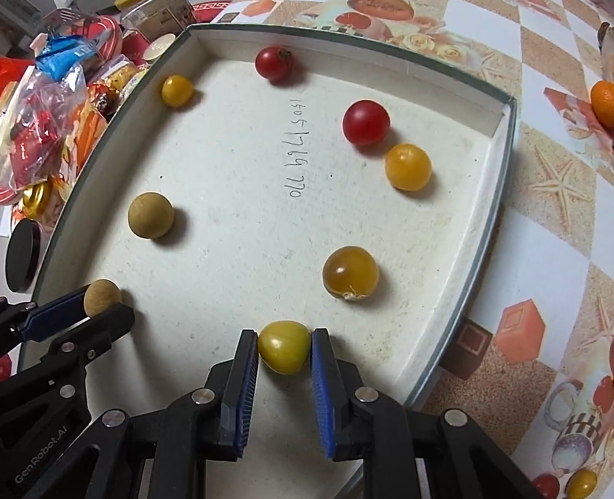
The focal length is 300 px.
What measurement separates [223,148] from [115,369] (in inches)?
5.82

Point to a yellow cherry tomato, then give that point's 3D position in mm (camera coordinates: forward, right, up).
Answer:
(283,346), at (109, -8, -37)

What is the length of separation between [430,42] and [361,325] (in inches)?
7.49

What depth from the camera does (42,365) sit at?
0.079m

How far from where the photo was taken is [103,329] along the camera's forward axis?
0.390 feet

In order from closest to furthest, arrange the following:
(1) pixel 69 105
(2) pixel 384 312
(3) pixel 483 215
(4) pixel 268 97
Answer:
(3) pixel 483 215, (2) pixel 384 312, (4) pixel 268 97, (1) pixel 69 105

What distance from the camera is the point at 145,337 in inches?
5.62

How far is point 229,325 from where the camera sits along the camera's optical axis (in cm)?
13.6

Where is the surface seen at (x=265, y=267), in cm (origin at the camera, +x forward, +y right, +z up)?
(13.9, -2.0, -0.8)

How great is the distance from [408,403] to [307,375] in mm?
49

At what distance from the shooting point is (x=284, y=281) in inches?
5.34

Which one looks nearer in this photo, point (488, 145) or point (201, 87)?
point (488, 145)

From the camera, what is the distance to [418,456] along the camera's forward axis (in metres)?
0.063

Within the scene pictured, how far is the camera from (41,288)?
0.137 metres

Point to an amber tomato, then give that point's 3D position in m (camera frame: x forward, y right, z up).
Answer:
(349, 273), at (0.113, 0.016, -0.009)

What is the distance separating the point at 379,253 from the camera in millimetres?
131

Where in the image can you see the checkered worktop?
[546, 205]

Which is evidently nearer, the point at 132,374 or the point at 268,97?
the point at 132,374

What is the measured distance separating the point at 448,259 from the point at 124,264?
177 mm

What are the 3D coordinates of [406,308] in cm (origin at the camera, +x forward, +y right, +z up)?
(12.5, 4.4, -2.5)
